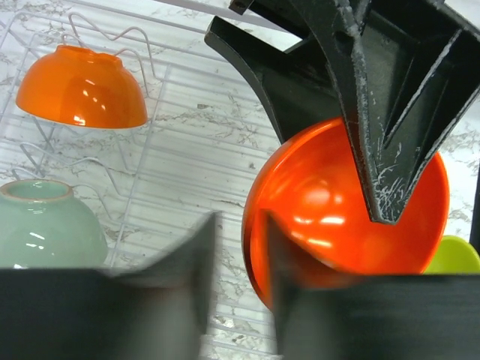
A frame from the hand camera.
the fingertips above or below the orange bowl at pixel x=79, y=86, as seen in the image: below
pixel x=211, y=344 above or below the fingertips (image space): below
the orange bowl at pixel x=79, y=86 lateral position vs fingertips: 0.140 m left
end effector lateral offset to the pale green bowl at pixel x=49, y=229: 0.155 m left
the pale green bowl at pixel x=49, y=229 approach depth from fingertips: 0.039 m
